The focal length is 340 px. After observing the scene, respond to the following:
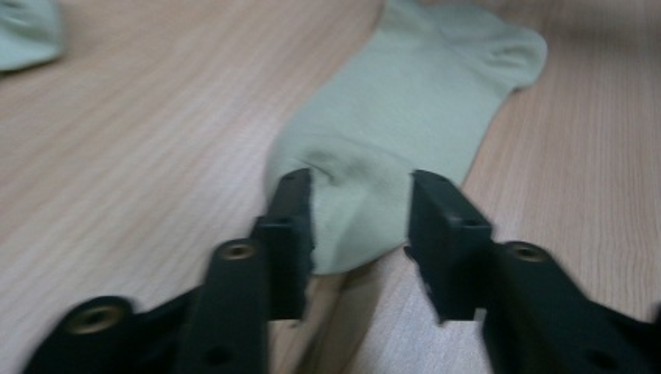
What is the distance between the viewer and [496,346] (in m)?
0.065

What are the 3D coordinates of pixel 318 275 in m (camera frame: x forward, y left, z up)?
(0.115, 0.004, -0.030)

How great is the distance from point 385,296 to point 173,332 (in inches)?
2.80

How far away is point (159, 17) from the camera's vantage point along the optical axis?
6.87 inches

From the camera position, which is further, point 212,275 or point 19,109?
point 19,109

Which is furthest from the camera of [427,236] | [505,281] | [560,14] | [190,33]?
[560,14]

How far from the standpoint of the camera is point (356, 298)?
11.3 centimetres

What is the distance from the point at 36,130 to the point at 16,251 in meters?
0.050

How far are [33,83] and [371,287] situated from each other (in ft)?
0.528

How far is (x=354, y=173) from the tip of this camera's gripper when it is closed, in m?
0.023

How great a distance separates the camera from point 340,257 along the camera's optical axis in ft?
0.379

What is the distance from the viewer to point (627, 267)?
0.134m

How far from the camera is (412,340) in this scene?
4.26 inches

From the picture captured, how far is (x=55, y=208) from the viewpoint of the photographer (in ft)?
0.376

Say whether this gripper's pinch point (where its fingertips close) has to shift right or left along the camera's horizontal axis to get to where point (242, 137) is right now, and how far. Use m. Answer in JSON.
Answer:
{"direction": "left", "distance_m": 0.046}

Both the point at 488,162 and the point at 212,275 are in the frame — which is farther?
the point at 488,162

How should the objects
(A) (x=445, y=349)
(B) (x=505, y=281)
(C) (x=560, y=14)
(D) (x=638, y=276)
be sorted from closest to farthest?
(B) (x=505, y=281)
(A) (x=445, y=349)
(D) (x=638, y=276)
(C) (x=560, y=14)

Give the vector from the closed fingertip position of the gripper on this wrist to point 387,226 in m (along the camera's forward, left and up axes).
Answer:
(0.011, -0.011, -0.007)

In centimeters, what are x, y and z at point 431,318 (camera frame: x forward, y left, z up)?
(11.2, -3.3, -4.4)

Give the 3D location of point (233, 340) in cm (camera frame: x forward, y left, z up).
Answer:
(5.0, 1.4, -2.3)

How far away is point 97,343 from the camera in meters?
0.052

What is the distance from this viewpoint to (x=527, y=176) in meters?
0.151

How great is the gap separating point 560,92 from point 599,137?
33mm

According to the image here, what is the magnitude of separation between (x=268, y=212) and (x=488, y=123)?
13.1 centimetres

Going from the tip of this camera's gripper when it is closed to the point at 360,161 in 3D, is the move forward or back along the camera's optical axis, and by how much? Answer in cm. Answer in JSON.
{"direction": "forward", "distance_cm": 2.0}

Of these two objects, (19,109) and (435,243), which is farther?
(19,109)

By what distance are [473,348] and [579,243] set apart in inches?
2.67
